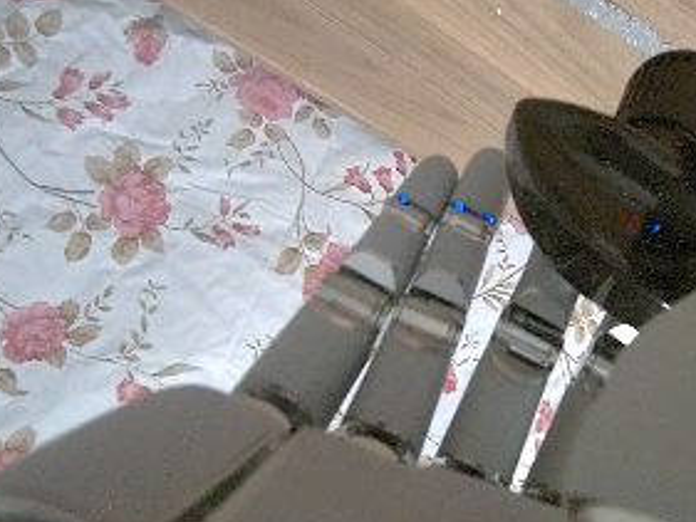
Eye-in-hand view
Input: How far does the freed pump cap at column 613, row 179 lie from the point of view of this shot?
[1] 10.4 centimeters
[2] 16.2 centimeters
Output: 1
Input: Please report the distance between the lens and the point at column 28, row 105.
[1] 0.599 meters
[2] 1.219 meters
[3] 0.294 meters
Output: 1
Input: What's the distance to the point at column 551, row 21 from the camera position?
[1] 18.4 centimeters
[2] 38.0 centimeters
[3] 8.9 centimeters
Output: 2
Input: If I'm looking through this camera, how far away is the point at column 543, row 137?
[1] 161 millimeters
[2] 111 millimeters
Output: 2
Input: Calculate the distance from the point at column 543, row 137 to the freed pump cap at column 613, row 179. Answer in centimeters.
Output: 1.7 centimeters.
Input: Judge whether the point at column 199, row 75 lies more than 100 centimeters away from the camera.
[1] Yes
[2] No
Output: 2
